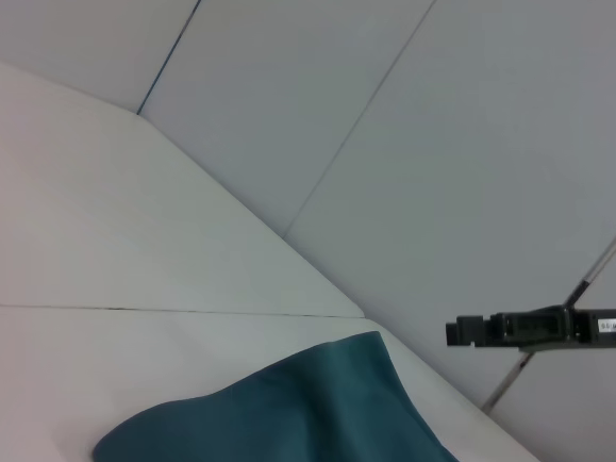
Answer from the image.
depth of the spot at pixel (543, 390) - 31.5 inches
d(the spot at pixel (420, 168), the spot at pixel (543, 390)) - 12.8 inches
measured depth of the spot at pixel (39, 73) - 38.7 inches
